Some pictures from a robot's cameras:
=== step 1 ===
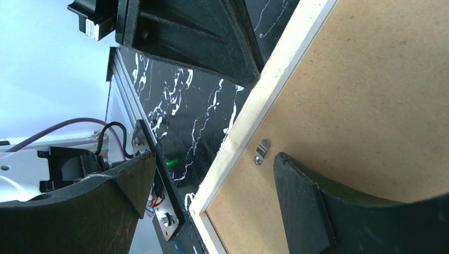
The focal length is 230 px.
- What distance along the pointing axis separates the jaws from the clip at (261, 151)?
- 1 cm forward.
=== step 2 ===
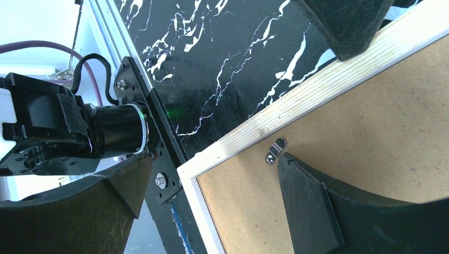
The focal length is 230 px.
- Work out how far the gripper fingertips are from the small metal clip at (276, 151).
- Around 4 cm to the small metal clip at (276, 151).
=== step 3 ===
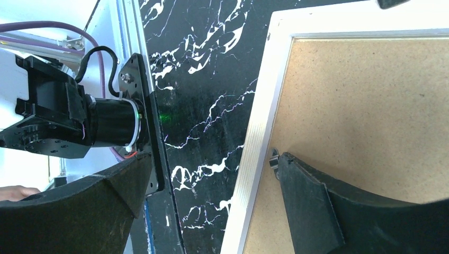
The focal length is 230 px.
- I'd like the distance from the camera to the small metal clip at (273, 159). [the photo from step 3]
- Around 16 cm.
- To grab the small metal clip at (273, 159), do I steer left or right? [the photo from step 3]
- Right!
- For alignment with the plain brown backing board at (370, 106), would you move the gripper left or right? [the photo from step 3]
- Confirmed: right.
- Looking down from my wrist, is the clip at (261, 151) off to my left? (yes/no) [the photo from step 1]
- no
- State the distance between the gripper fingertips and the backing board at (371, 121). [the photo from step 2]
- roughly 9 cm
